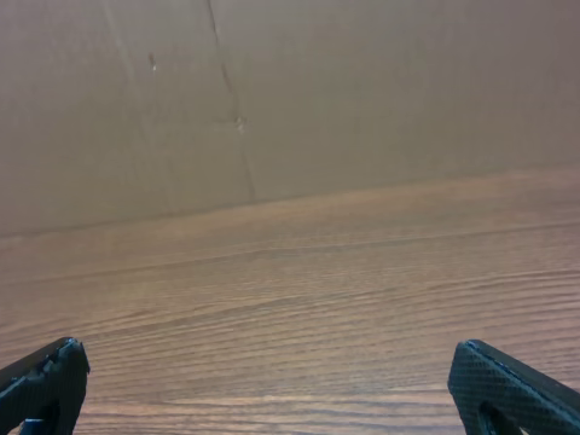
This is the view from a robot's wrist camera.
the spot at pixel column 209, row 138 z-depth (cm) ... 59.5
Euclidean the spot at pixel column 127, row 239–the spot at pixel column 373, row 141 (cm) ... 40.5
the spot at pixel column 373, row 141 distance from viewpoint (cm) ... 58.8
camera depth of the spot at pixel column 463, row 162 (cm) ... 59.6
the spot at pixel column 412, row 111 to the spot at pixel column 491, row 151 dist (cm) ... 13.3
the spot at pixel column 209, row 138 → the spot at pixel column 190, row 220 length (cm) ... 13.5
